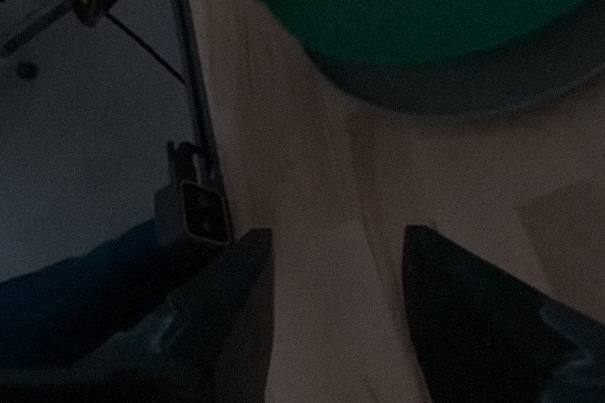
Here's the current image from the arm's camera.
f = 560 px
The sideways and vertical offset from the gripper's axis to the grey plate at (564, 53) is 134 millimetres right and 3 millimetres up.
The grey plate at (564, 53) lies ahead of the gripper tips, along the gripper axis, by 203 millimetres.
